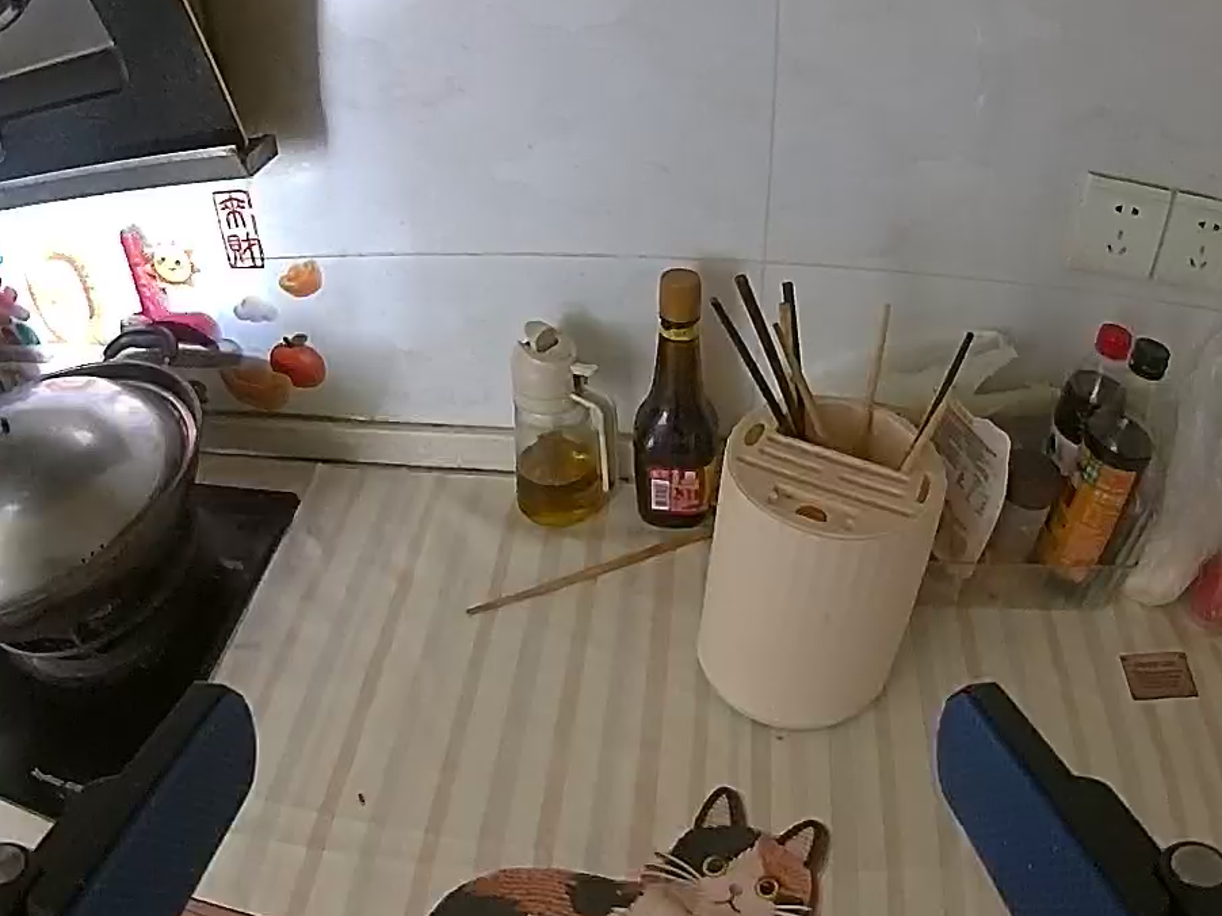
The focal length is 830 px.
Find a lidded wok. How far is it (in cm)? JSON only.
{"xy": [42, 512], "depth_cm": 58.9}
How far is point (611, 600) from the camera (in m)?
0.714
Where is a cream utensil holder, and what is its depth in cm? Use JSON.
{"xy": [813, 561], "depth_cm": 49.1}
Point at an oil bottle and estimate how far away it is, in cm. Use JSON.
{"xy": [560, 447], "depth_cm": 73.2}
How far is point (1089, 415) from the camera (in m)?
0.625
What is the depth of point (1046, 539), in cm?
66.4
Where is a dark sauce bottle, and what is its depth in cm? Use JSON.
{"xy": [672, 419], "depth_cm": 70.2}
